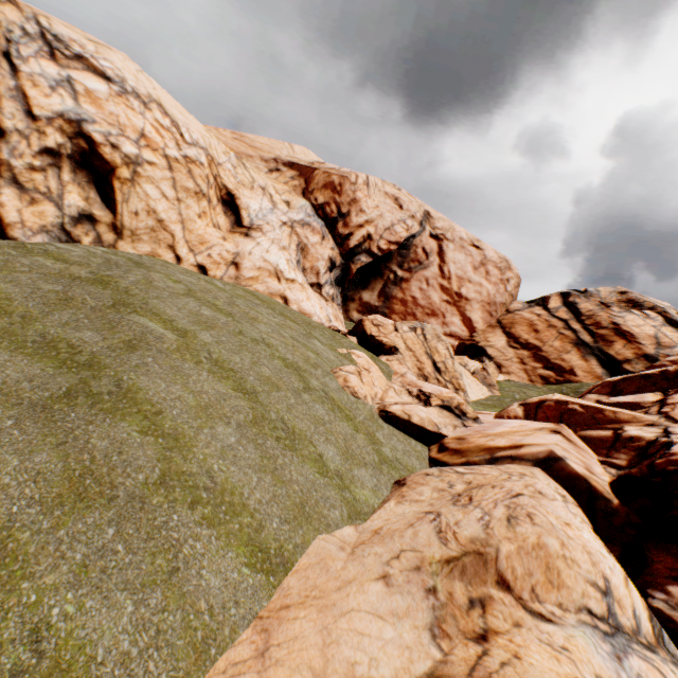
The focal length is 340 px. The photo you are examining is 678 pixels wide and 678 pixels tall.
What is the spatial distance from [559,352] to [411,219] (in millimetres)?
19344

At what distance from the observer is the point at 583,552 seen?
20.6 ft

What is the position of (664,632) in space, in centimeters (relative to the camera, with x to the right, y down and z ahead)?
(592, 535, 616)

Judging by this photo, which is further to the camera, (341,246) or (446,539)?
(341,246)

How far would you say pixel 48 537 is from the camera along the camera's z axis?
519cm

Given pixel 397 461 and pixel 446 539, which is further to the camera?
pixel 397 461

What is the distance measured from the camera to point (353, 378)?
1449 centimetres

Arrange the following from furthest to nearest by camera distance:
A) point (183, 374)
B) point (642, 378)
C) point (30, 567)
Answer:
point (642, 378), point (183, 374), point (30, 567)

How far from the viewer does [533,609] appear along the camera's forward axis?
18.4 feet

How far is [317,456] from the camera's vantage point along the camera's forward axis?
9.52m

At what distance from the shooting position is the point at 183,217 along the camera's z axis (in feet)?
67.7

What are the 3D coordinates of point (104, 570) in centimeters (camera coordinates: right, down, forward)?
(-355, 350, 512)

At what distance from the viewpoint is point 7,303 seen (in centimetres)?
998

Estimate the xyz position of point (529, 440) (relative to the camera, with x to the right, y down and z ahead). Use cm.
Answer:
(694, 369, 1237)

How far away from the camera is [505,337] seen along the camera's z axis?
3541 cm

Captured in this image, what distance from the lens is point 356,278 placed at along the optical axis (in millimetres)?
34438

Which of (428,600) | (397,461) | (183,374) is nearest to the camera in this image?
(428,600)

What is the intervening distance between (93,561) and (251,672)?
285cm

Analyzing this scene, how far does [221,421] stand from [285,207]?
25364 mm

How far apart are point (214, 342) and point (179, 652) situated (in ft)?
27.5

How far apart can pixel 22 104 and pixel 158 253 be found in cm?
787

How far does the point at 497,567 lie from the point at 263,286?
21676mm

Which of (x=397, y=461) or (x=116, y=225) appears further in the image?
(x=116, y=225)
